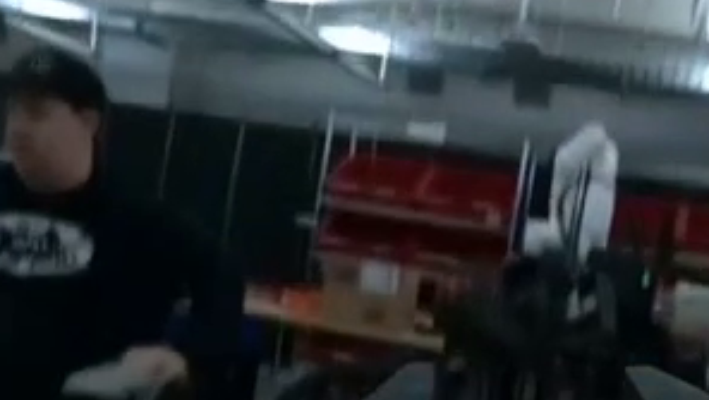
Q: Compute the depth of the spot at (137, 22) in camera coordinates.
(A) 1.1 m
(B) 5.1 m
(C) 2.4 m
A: (B)
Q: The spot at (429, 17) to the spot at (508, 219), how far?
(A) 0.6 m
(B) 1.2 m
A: (B)
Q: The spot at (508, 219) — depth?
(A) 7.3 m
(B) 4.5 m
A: (B)
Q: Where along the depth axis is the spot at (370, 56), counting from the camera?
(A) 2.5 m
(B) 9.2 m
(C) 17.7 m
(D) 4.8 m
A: (D)
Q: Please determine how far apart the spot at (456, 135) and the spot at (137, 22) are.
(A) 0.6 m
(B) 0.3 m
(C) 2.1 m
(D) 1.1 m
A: (C)
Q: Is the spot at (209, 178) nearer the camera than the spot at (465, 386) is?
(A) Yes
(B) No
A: (B)
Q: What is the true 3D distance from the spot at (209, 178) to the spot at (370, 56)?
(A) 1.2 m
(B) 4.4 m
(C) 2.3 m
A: (A)
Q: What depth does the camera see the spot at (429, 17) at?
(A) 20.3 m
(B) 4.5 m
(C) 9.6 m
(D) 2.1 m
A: (B)
